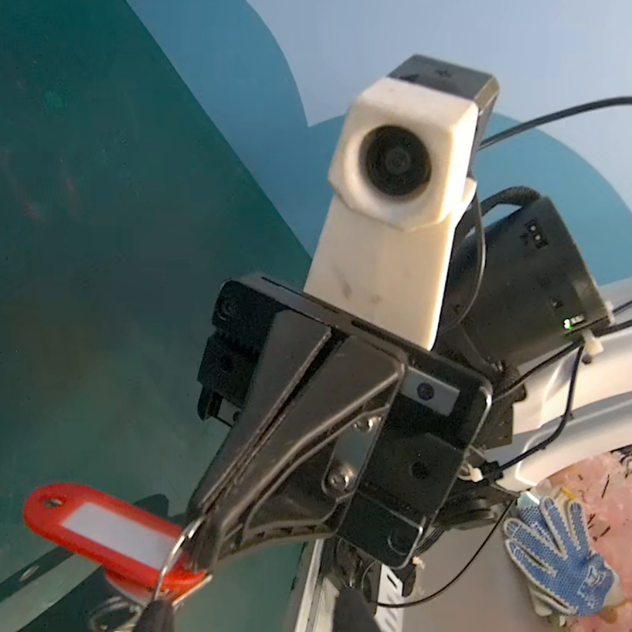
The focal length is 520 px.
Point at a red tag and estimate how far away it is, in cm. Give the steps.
Location: (117, 535)
Edge pixels: (31, 494), (164, 561)
Span in the image = √((164 − 31)² + (561 − 494)²) = 149 px
True span ≈ 3.9 cm
Distance = focal length × true span ÷ span in the image = 520 × 3.9 ÷ 149 = 13.6 cm
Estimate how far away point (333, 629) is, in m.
0.074
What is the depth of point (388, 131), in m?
0.142
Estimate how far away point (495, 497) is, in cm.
33.6
